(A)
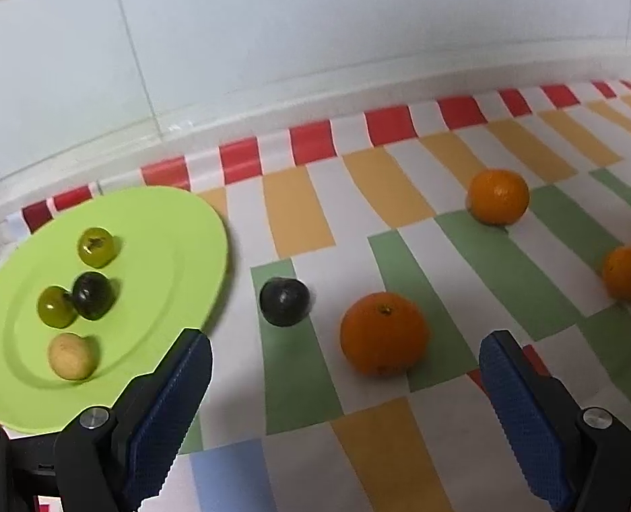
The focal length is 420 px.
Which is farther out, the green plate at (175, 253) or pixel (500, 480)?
green plate at (175, 253)
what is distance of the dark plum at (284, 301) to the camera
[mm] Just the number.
216
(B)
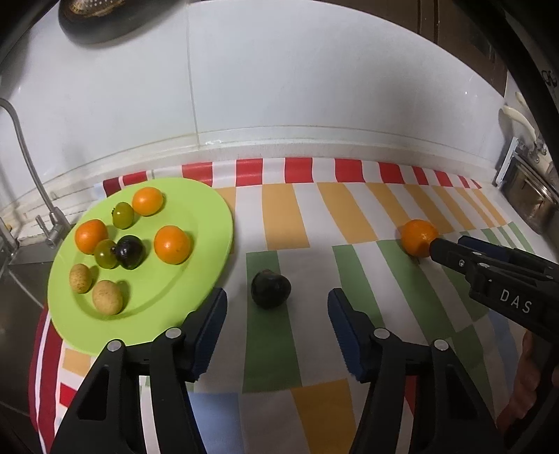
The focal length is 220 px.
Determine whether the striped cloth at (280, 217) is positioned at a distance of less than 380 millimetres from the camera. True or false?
True
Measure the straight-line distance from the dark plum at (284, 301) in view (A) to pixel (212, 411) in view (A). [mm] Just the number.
69
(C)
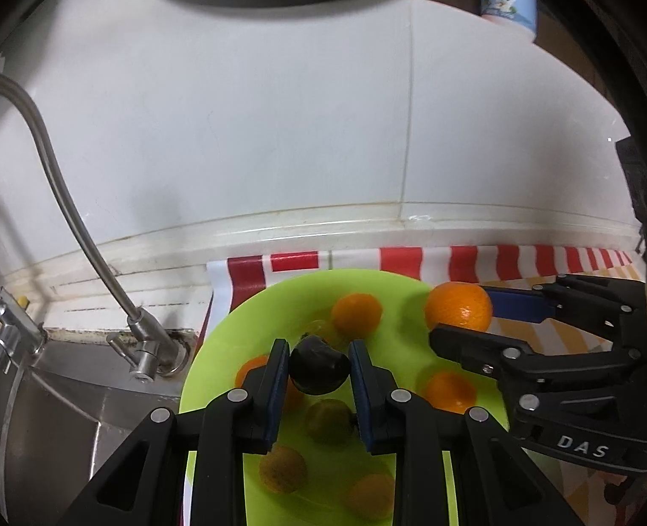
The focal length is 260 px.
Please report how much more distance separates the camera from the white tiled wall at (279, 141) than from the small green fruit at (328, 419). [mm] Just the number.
62
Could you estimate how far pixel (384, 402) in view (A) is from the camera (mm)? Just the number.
184
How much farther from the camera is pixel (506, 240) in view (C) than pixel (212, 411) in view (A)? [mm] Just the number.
43
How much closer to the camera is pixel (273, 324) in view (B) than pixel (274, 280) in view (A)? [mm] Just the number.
83
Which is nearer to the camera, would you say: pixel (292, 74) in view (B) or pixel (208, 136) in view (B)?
pixel (292, 74) in view (B)
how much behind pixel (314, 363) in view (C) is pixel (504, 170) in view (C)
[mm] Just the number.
95
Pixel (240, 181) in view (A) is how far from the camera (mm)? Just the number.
345
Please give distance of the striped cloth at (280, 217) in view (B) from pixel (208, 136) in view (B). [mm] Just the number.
149
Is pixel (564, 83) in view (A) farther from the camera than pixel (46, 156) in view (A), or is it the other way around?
pixel (564, 83) in view (A)
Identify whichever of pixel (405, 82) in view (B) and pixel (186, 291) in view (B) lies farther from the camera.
pixel (405, 82) in view (B)
